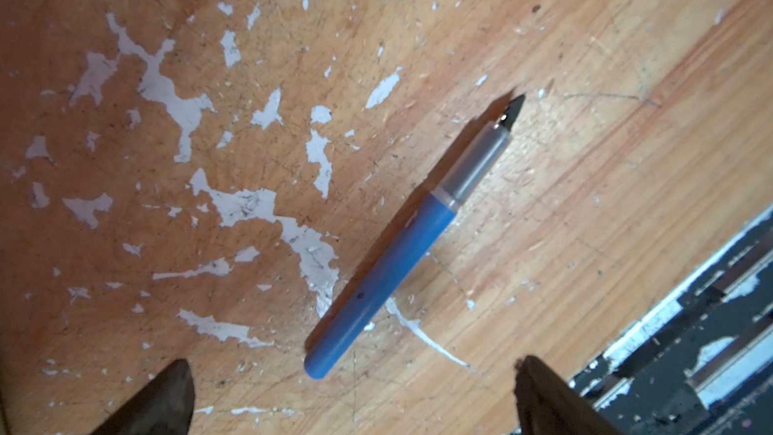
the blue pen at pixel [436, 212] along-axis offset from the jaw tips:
4 cm
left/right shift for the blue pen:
right 3 cm
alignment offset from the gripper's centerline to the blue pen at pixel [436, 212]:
right 3 cm, up 3 cm
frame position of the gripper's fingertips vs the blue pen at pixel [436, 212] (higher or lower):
lower
